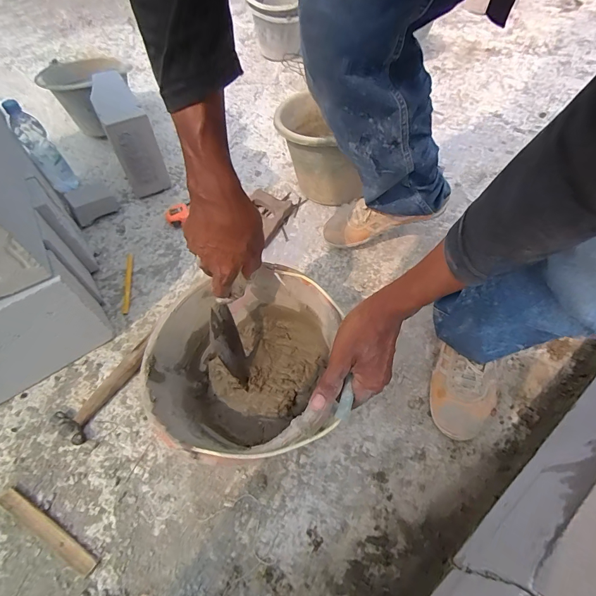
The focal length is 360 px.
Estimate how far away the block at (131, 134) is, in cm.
97.7
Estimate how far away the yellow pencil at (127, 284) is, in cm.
82.9
